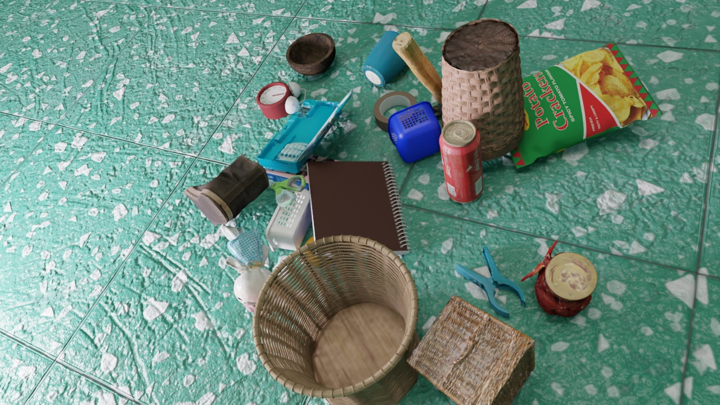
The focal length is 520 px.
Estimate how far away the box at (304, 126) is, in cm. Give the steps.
Edges: (350, 90), (285, 172)
True size ≈ 21.6 cm
Size in pixels = √((350 - 285)² + (172 - 90)²) = 105 px
Distance = focal length × true size / size in pixels = 520 × 21.6 / 105 = 107.0 cm
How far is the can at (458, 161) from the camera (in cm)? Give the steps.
Edges: (458, 120), (464, 202)
True size ≈ 14.4 cm
Size in pixels = √((464 - 458)² + (202 - 120)²) = 82 px
Distance = focal length × true size / size in pixels = 520 × 14.4 / 82 = 91.3 cm
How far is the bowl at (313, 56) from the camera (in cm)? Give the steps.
Edges: (286, 54), (335, 54)
True size ≈ 11.9 cm
Size in pixels = 335 - 286 = 49 px
Distance = focal length × true size / size in pixels = 520 × 11.9 / 49 = 126.3 cm
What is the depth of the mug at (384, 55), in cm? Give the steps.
Edges: (399, 33), (366, 76)
True size ≈ 12.2 cm
Size in pixels = √((399 - 366)² + (76 - 33)²) = 54 px
Distance = focal length × true size / size in pixels = 520 × 12.2 / 54 = 117.5 cm
